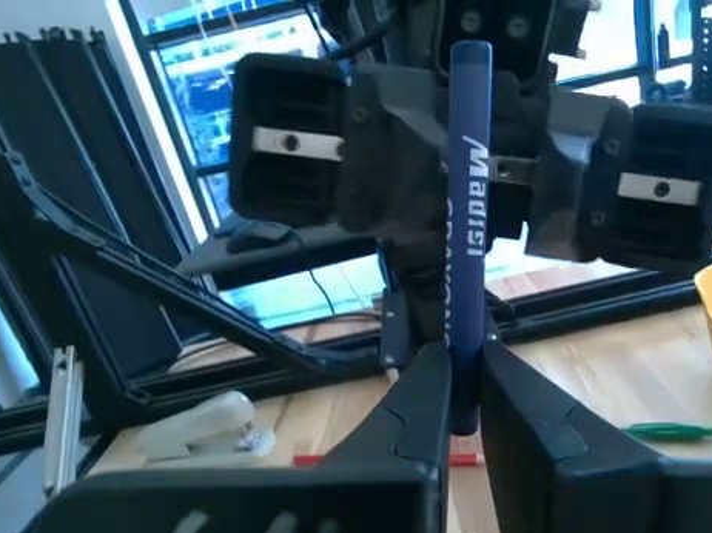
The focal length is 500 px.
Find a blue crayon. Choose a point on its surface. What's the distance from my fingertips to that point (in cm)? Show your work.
Where the fingertips would meet: pixel (470, 363), depth ≈ 10.9 cm
Blue crayon: pixel (470, 63), depth ≈ 9.8 cm
Forward = object depth - fingertip depth = 9.8 - 10.9 = -1.1 cm
Right of the fingertips ≈ -0.1 cm
Down from the fingertips ≈ -6.1 cm
Distance = √(forward² + right² + down²) = √((-1.1)² + (-0.1)² + (-6.1)²) = 6.2 cm
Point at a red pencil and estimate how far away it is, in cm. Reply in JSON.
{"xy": [461, 461], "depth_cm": 38.2}
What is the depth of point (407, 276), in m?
0.513
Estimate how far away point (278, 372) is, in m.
0.533
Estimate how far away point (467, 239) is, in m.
0.103
